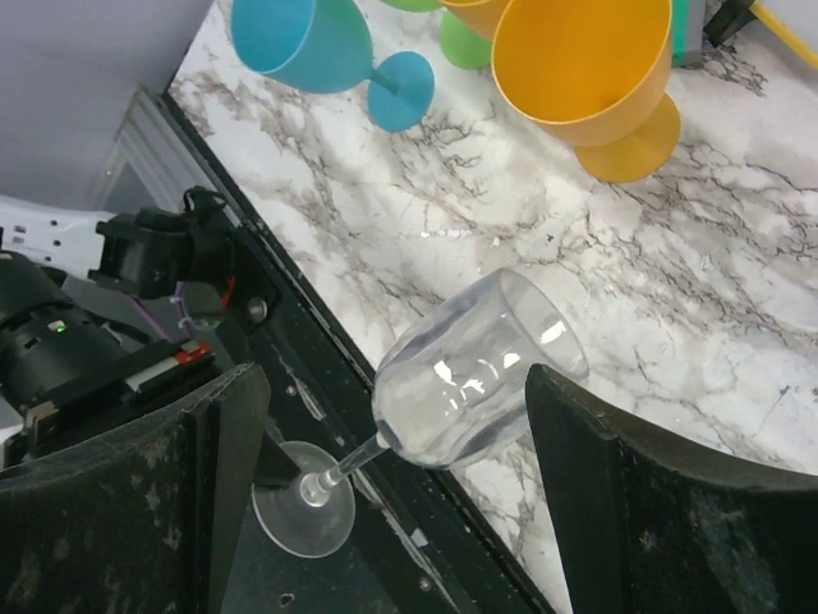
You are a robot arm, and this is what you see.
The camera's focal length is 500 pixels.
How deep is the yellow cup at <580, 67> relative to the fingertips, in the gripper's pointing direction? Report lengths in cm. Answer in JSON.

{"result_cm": 23.7}

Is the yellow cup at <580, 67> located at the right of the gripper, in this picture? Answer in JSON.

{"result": true}

